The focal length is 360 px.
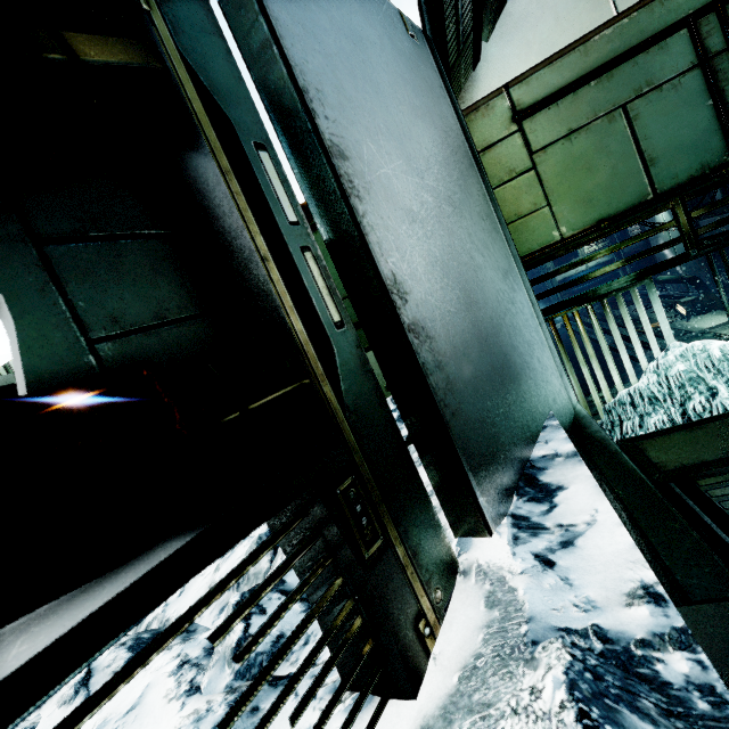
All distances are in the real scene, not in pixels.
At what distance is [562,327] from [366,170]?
2195cm

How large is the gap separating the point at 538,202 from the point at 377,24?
9.70 feet

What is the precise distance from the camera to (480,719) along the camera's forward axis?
2.41ft

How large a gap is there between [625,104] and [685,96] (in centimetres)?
50

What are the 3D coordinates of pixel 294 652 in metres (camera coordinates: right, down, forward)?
(-0.28, 1.15, 1.46)

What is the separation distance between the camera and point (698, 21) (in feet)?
11.2

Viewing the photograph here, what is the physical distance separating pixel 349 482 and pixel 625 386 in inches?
391

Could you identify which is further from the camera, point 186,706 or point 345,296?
point 345,296

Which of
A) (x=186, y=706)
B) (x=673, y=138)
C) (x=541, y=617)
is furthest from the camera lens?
(x=673, y=138)

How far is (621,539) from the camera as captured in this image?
1076mm

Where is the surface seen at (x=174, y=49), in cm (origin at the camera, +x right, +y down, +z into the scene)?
(-49, -81, 94)

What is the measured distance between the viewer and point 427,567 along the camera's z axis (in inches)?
43.7

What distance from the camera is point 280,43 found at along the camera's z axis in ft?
3.71

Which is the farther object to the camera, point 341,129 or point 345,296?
point 345,296

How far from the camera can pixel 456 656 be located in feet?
3.17

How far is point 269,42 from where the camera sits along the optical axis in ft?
3.71

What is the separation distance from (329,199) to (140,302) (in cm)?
65

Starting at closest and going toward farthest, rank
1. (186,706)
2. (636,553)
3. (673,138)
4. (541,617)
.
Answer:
(541,617), (636,553), (186,706), (673,138)

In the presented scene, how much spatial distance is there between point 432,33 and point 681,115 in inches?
115

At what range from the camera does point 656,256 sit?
15781 mm

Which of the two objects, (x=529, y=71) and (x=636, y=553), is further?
(x=529, y=71)

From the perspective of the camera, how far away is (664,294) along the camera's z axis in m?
15.8

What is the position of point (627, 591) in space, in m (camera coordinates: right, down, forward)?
(0.66, 0.57, 0.92)
